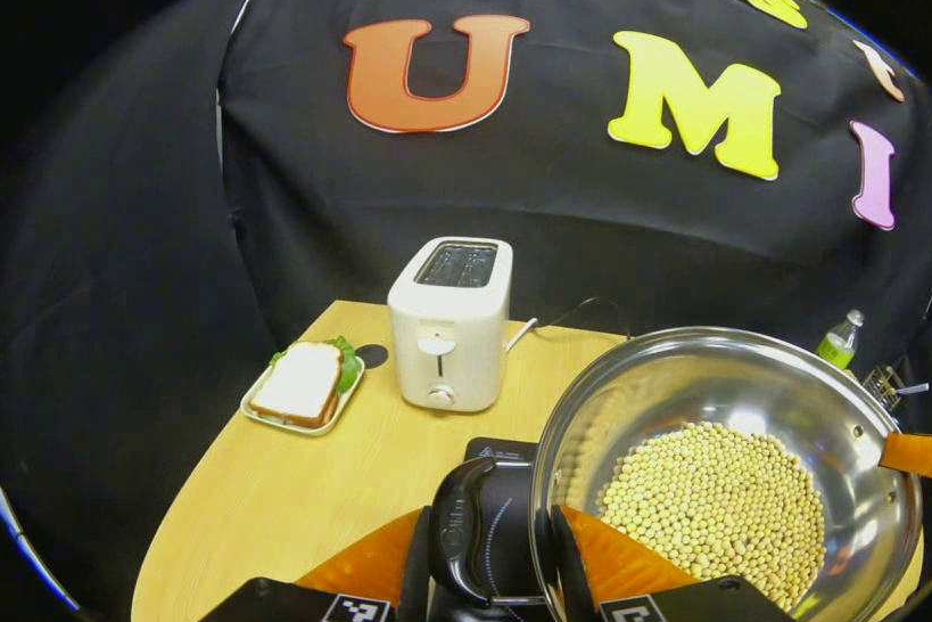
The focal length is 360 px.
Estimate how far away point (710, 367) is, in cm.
22.7
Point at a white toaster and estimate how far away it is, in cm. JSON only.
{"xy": [450, 289], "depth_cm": 34.5}
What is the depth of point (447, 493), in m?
0.136
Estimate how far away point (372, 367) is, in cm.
45.5
